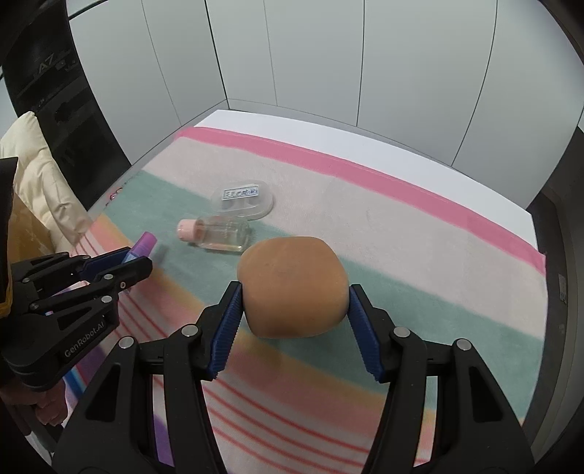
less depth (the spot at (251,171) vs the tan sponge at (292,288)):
the tan sponge at (292,288)
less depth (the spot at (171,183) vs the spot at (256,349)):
the spot at (256,349)
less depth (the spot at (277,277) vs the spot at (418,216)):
the spot at (277,277)
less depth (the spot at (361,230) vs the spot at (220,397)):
the spot at (220,397)
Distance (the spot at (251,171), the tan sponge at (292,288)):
163 mm
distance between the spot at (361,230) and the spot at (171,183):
215 mm
